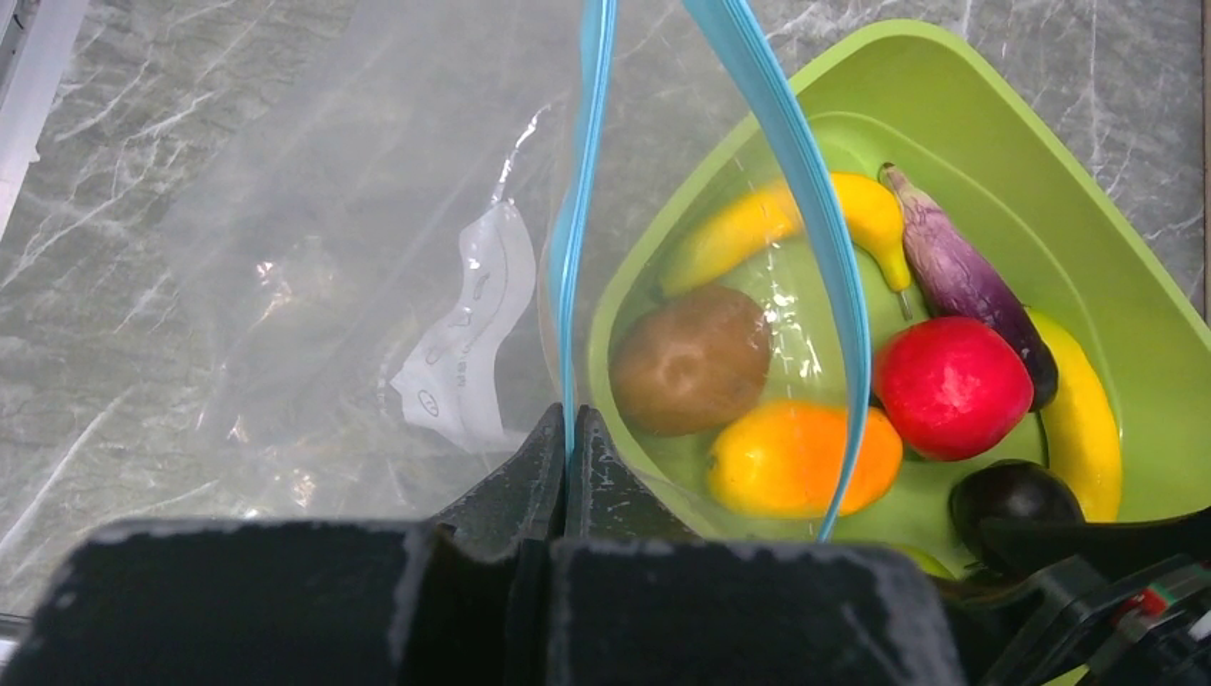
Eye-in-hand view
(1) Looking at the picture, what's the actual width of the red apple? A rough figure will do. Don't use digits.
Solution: seven centimetres
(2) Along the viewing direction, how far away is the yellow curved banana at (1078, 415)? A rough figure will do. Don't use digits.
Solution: thirty-seven centimetres
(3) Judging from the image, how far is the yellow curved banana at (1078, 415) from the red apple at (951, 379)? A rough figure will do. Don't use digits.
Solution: fourteen centimetres
